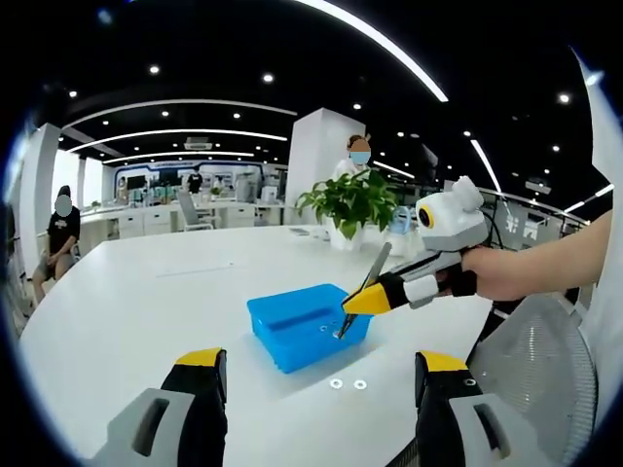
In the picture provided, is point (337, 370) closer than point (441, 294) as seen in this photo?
No

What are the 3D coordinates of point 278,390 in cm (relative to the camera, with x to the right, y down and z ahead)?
(-5.3, 16.4, 20.3)

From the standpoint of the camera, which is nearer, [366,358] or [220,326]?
[366,358]

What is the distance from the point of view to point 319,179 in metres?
3.001

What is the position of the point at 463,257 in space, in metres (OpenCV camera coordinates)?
(0.145, 0.003, 0.176)

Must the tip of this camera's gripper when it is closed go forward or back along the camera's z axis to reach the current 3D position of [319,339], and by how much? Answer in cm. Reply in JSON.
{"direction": "forward", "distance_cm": 12.7}

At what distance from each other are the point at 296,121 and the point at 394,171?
2.618 m

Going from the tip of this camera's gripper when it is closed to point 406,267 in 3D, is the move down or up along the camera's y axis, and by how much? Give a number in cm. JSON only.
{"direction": "up", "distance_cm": 4.3}

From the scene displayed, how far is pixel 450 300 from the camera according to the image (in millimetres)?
464

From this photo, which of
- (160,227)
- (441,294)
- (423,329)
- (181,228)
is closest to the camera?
(441,294)

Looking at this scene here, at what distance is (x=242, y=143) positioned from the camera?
441.1 centimetres

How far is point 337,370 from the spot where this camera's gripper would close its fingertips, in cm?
16.6

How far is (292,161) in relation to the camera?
3450 millimetres

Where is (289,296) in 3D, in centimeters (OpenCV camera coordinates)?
(-5.6, 7.1, 33.5)

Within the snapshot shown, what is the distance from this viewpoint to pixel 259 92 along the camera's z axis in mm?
2415

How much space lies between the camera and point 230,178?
15.261ft

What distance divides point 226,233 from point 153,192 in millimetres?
4783

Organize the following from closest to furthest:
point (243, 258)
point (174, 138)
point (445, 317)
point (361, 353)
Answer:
point (361, 353), point (445, 317), point (243, 258), point (174, 138)

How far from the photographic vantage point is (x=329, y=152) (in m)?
2.950

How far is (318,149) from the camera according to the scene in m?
2.856

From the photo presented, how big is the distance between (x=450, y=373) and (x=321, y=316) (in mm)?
309

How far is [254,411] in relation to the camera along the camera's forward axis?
167 mm

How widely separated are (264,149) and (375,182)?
491.4 centimetres

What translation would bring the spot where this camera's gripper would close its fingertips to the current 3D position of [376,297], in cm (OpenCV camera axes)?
(4.9, -1.6, 7.9)

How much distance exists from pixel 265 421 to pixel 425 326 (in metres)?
0.331

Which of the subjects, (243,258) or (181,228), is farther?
(181,228)

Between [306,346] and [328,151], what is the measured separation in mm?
3211
